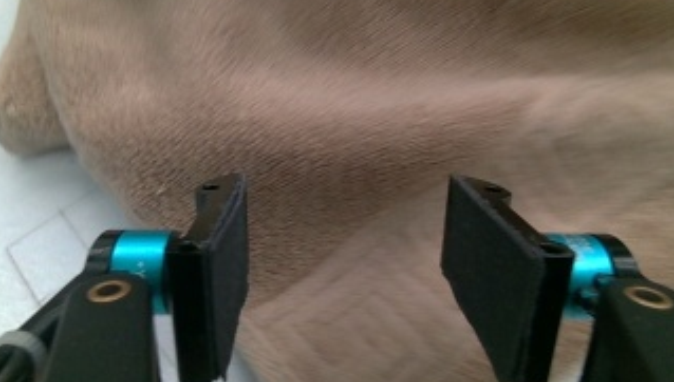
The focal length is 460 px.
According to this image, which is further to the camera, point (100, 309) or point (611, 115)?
point (611, 115)

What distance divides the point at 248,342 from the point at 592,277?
0.243ft

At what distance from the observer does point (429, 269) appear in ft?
0.427

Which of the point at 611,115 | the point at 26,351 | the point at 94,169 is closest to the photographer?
the point at 26,351

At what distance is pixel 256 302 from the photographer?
0.396 feet

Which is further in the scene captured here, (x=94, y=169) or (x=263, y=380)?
(x=94, y=169)

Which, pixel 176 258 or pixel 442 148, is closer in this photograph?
pixel 176 258

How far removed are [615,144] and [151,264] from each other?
6.13 inches

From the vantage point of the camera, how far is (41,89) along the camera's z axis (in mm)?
154

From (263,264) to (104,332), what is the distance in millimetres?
68

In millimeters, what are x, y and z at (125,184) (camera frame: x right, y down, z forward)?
(-64, -2, 134)

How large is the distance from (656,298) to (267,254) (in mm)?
88

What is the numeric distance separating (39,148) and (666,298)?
0.180 metres

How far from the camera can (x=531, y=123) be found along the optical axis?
0.158 metres

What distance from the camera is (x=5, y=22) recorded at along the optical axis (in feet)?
0.636

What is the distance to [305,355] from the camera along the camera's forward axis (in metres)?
0.109

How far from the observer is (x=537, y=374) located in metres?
0.074

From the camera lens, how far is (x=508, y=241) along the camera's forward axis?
80 millimetres

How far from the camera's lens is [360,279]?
12.9cm

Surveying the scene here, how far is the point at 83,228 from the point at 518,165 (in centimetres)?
14.4

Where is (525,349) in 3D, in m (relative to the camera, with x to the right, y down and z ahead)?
(0.029, 0.024, 0.073)

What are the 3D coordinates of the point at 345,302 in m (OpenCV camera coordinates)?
(0.002, 0.030, 0.123)

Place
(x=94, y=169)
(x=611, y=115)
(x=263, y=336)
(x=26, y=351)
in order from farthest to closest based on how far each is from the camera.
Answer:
1. (x=611, y=115)
2. (x=94, y=169)
3. (x=263, y=336)
4. (x=26, y=351)
